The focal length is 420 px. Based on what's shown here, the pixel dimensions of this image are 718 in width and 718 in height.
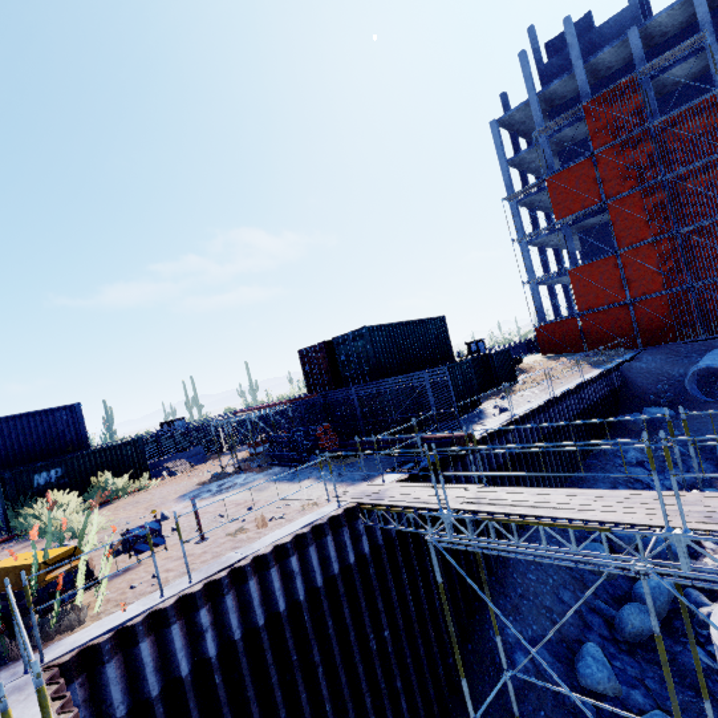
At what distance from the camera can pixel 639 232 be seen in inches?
1241

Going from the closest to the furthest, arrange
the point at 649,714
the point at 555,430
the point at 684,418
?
the point at 684,418 < the point at 649,714 < the point at 555,430

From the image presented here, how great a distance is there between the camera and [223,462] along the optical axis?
25508mm

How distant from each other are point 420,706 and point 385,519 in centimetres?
475

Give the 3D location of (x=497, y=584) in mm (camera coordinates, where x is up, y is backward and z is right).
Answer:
(-7333, -13443, 4505)

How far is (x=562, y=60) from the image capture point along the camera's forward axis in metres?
39.2

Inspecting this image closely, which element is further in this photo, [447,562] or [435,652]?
[447,562]

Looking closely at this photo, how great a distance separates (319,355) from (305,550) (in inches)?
518

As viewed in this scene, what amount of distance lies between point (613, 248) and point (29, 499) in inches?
1793

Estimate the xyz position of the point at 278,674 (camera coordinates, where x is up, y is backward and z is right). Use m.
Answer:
(-6.38, -8.52, -1.61)

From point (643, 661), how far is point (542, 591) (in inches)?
120

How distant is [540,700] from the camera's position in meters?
11.0

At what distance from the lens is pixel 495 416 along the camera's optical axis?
18342 mm

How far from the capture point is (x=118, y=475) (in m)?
23.1

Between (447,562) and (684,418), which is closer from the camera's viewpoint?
(684,418)

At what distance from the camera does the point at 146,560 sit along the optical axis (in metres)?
10.3

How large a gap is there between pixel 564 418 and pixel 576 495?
1334cm

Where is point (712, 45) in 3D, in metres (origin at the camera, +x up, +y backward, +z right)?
(21.49, -28.62, 24.35)

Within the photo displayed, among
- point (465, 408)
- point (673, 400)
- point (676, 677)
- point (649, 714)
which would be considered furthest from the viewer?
point (673, 400)

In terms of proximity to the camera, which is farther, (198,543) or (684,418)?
(198,543)

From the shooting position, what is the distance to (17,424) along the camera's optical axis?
825 inches

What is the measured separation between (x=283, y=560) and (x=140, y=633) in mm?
2847

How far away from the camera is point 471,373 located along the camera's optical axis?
848 inches
